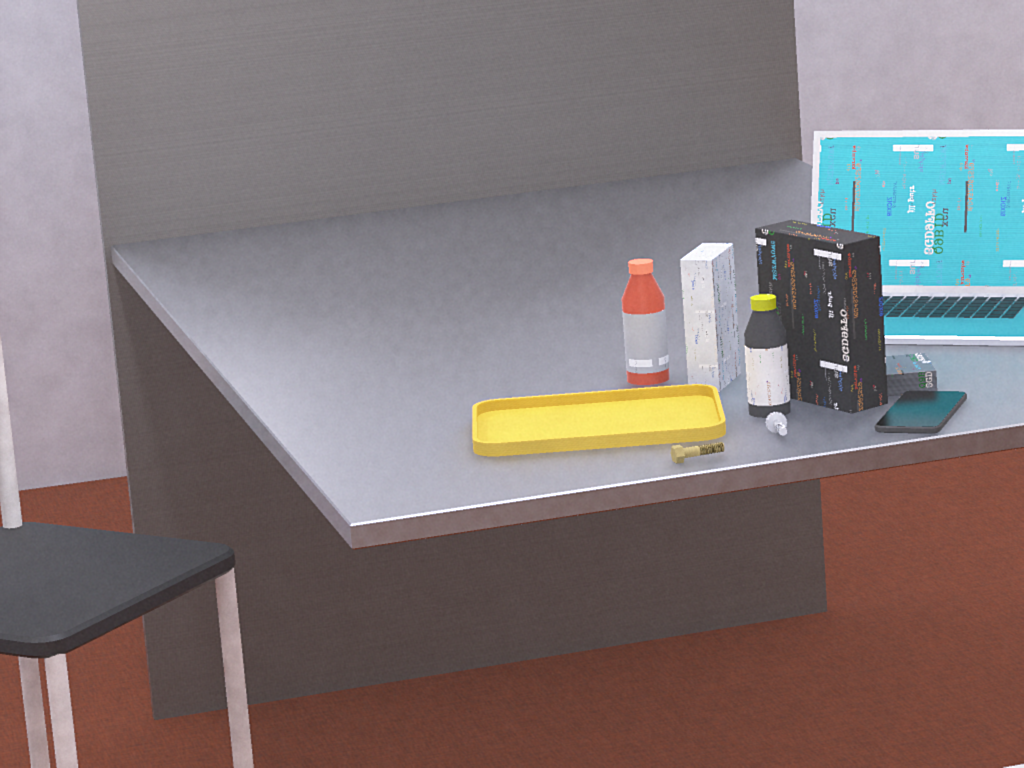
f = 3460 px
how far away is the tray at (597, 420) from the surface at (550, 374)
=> 26 centimetres
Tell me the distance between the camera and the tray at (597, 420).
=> 414 centimetres
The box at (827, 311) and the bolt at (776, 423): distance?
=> 16 centimetres
